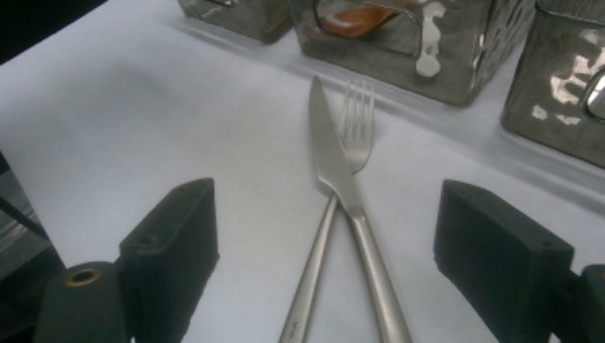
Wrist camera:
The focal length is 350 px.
Along the depth axis, the spot at pixel x=404, y=147 lies beyond the spot at pixel x=532, y=241 by 15.9 centimetres.
The 3D distance between the spot at pixel x=108, y=145 and the spot at pixel x=532, y=241 comes to 31.1 centimetres.
Straight-line distance, the spot at pixel x=449, y=77 to the spot at pixel x=269, y=322: 17.8 centimetres.
Measured from the camera, the spot at pixel x=108, y=145 is 29.5 centimetres away.
Measured from the camera, the spot at pixel x=269, y=322 is 18.1 centimetres away.
The vector from the spot at pixel x=404, y=147 to the spot at pixel x=304, y=26 has a length of 12.8 centimetres.
The camera is separated from the spot at pixel x=304, y=26 by 27.9 centimetres.
